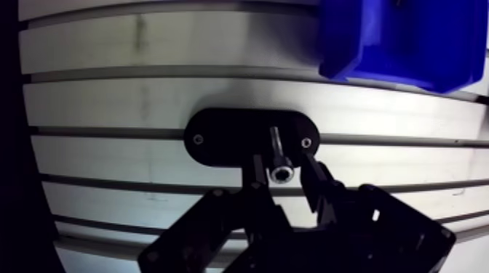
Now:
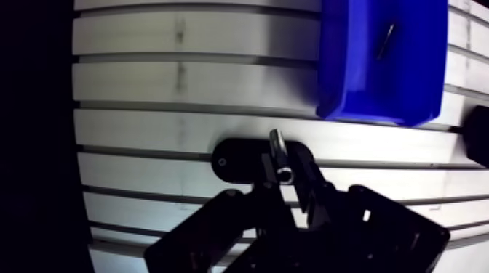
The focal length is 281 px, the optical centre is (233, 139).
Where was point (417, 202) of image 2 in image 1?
[439, 185]
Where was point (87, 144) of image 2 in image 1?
[41, 125]
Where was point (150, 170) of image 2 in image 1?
[112, 152]
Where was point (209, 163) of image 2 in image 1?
[182, 142]
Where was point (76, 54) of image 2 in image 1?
[22, 19]
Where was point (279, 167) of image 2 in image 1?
moved
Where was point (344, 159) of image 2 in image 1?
[355, 133]
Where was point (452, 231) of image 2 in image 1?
[473, 218]
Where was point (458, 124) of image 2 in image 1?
[486, 93]
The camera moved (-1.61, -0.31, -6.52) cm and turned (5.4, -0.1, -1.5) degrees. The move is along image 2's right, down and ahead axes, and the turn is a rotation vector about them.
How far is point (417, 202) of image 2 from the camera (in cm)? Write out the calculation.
Same point in image 1: (439, 185)
Lens distortion: too large to triangulate
Estimated depth ≈ 30.4 cm
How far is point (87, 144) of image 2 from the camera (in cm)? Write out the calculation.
Same point in image 1: (41, 125)
Lens distortion: too large to triangulate
Estimated depth ≈ 28.1 cm
